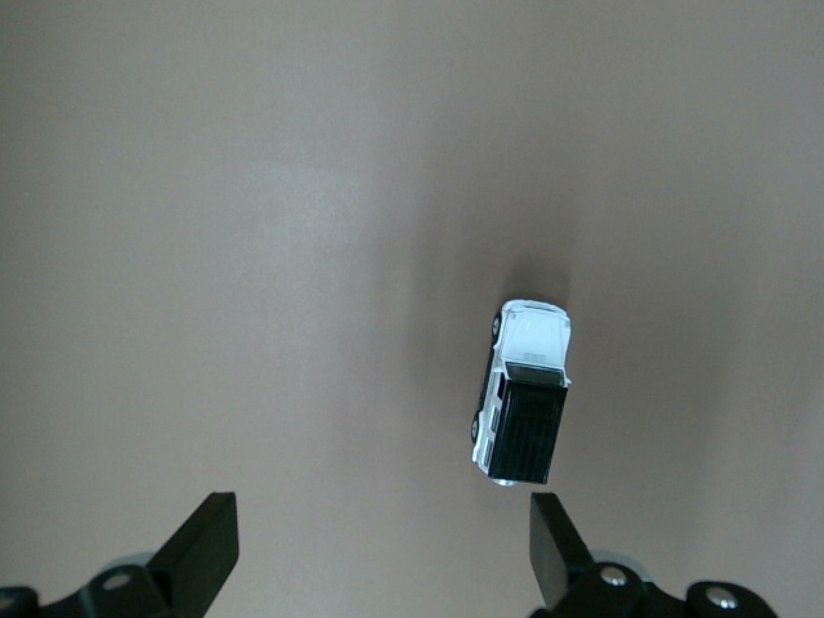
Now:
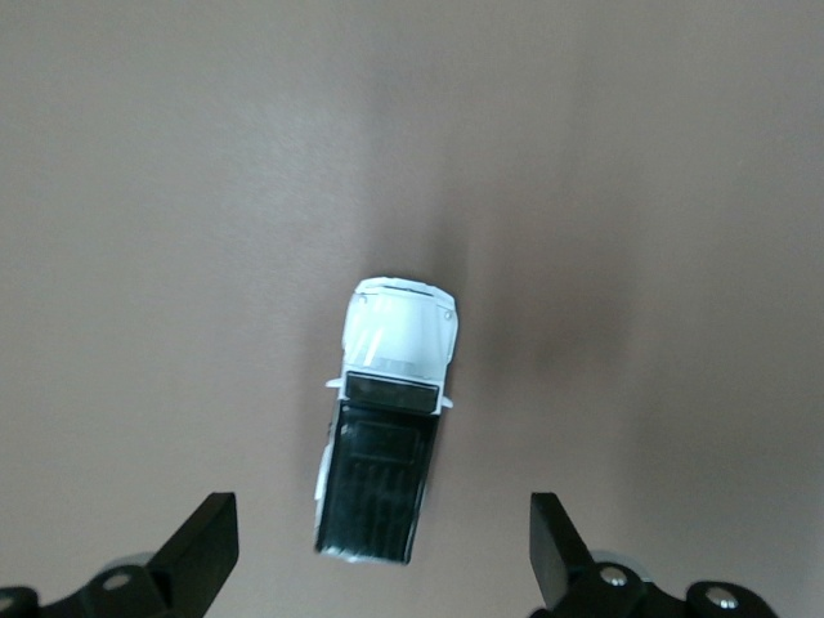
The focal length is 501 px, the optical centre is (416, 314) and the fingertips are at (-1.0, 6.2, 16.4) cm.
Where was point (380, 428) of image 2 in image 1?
[531, 397]
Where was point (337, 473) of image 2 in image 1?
[504, 425]
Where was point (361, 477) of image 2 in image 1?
[519, 428]
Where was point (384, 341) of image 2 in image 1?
[526, 342]
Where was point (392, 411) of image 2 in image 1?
[538, 386]
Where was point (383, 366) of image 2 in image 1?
[526, 358]
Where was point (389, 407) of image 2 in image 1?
[536, 383]
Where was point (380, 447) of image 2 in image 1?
[532, 409]
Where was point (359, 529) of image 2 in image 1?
[517, 462]
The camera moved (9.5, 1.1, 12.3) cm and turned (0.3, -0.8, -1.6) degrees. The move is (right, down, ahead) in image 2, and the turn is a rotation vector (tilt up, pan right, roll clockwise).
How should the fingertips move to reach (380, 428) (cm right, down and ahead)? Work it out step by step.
Same point in image 1: (531, 397)
Lens distortion: small
With the camera's turn undone = (531, 397) rotated by (-0.3, 0.8, 1.6) degrees = (536, 403)
Shift in x = 536 − 380 = 156 px
Pixels from centre = 536 − 416 = 120 px
Depth = (focal length × move right − pixels from centre × move ahead) ÷ shift = (501 × 9.5 − 120 × 12.3) ÷ 156 = (4759.5 − 1476) ÷ 156 = 3283.5 ÷ 156 = 21.0 cm
Right of the camera = (x − centre x) × depth ÷ focal length = (380 − 416) × 21.0 ÷ 501 = -1.5 cm
Down from the camera = (y − centre y) × depth ÷ focal length = (428 − 314) × 21.0 ÷ 501 = 4.8 cm
From the fingertips = (right, down, depth) − fingertips = (-1.5, 4.8, 21.0) − (-1.0, 6.2, 16.4) = (-0.5, -1.4, 4.6) cm
Is that point where the fingertips would close? no
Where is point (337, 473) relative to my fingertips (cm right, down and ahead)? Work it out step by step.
Same point in image 1: (504, 425)
Lens distortion: small
With the camera's turn undone = (504, 425) rotated by (-0.3, 0.8, 1.6) degrees = (508, 431)
Shift in x = 508 − 337 = 171 px
Pixels from centre = 508 − 416 = 92 px
Depth = (focal length × move right − pixels from centre × move ahead) ÷ shift = (501 × 9.5 − 92 × 12.3) ÷ 171 = (4759.5 − 1131.6) ÷ 171 = 3627.9 ÷ 171 = 21.2 cm
Right of the camera = (x − centre x) × depth ÷ focal length = (337 − 416) × 21.2 ÷ 501 = -3.3 cm
Down from the camera = (y − centre y) × depth ÷ focal length = (473 − 314) × 21.2 ÷ 501 = 6.7 cm
From the fingertips = (right, down, depth) − fingertips = (-3.3, 6.7, 21.2) − (-1.0, 6.2, 16.4) = (-2.3, 0.5, 4.8) cm
Is that point where the fingertips would close? no
